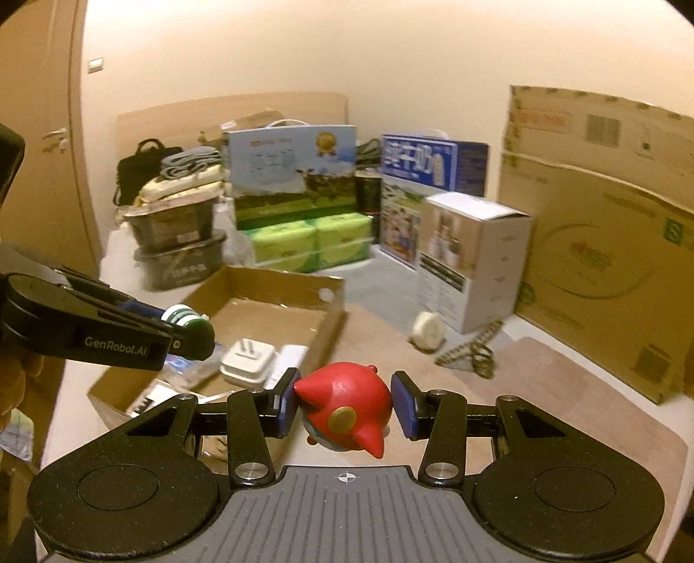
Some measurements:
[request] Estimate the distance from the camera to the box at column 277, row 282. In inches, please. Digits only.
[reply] 20.6
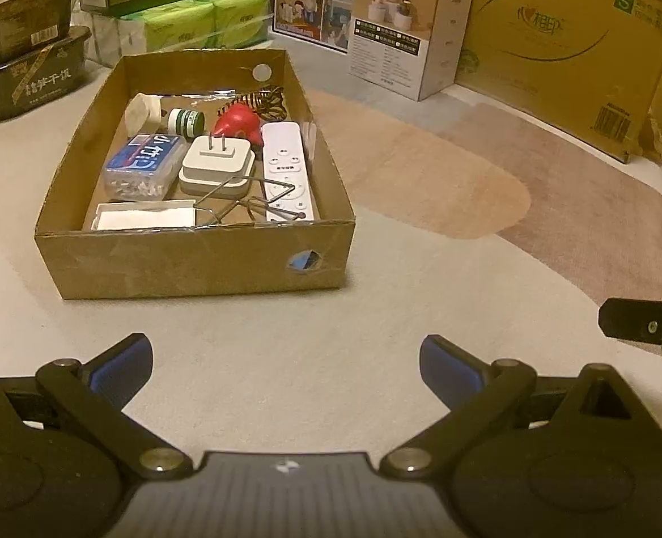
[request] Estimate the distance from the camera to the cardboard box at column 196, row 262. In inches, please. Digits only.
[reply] 10.3
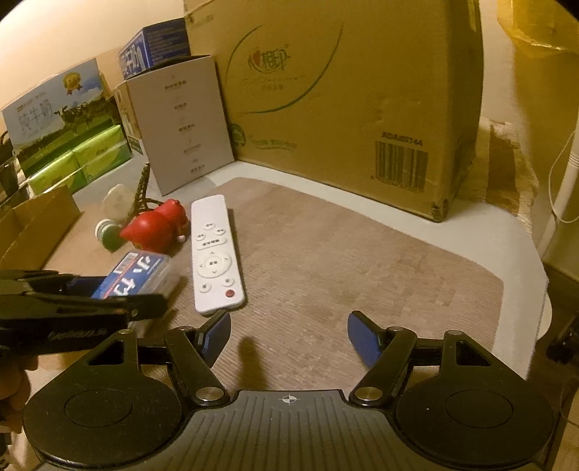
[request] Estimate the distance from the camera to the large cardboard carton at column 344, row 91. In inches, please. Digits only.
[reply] 8.8
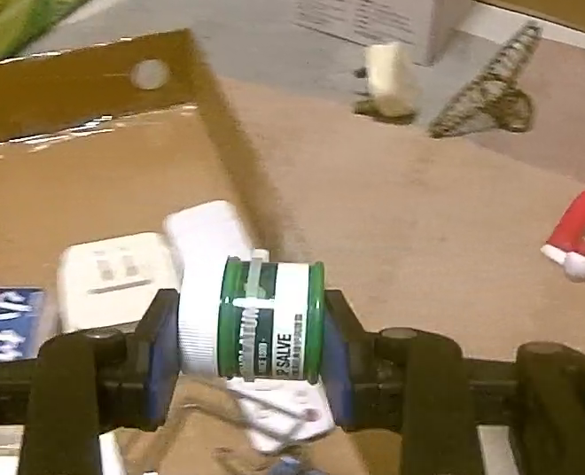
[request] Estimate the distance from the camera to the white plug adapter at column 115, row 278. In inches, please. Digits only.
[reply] 12.8
